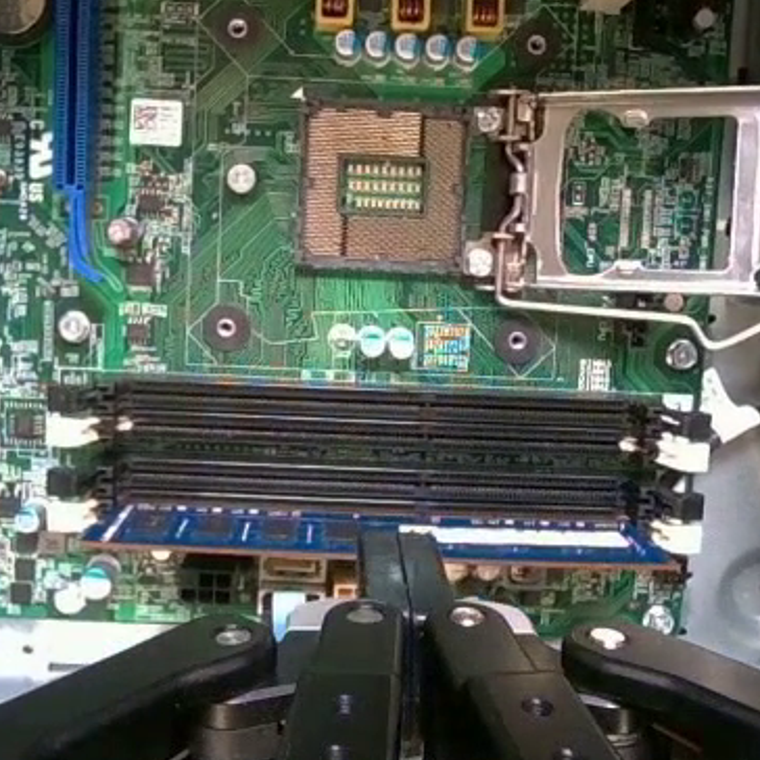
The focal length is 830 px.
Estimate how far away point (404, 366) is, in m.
0.213
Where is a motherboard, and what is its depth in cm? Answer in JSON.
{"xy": [138, 176], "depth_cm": 20.8}
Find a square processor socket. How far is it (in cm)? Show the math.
Location: (385, 165)
Opposite edges: (380, 270), (387, 105)
Size in the image = sqrt((387 - 380)^2 + (270 - 105)^2) = 165 px
Actual size: about 4.1 cm
Distance = focal length * actual size / size in the image = 830 * 4.1 / 165 = 20.6 cm
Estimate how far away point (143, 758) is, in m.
0.097
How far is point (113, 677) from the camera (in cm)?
9.9
